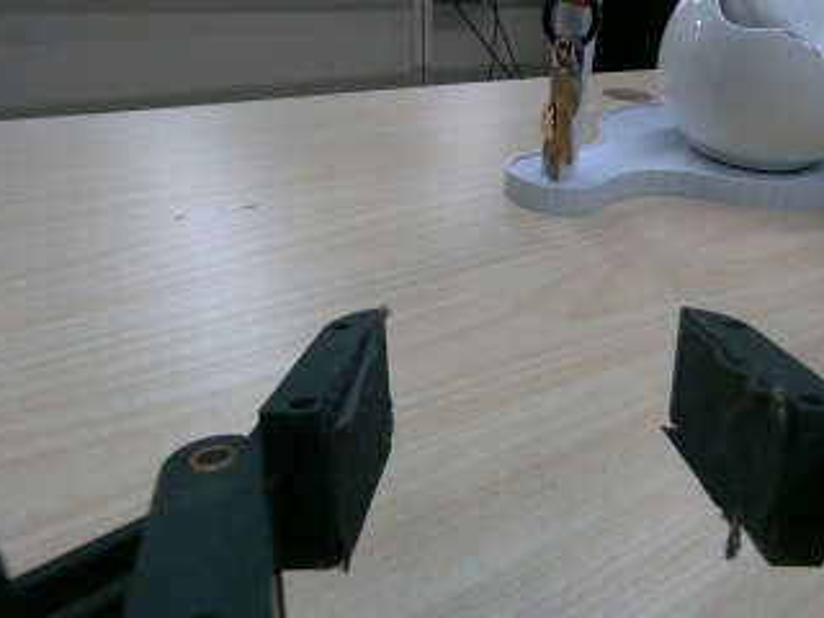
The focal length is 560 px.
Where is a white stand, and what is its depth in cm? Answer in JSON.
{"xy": [642, 160], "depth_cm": 33.2}
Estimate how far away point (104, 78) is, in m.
1.306
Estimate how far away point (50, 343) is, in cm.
18.6
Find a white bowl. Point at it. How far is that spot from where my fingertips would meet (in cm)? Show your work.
Where the fingertips would meet: pixel (539, 340), depth ≈ 11.2 cm
White bowl: pixel (768, 112), depth ≈ 29.1 cm
Ahead = object depth - fingertip depth = 29.1 - 11.2 = 17.9 cm
Right of the fingertips ≈ 13.8 cm
Down from the fingertips ≈ -11.0 cm
Straight-line distance = sqrt(ahead^2 + right^2 + down^2) = sqrt(17.9^2 + 13.8^2 + (-11.0)^2) = 25.1 cm
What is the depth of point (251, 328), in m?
0.200
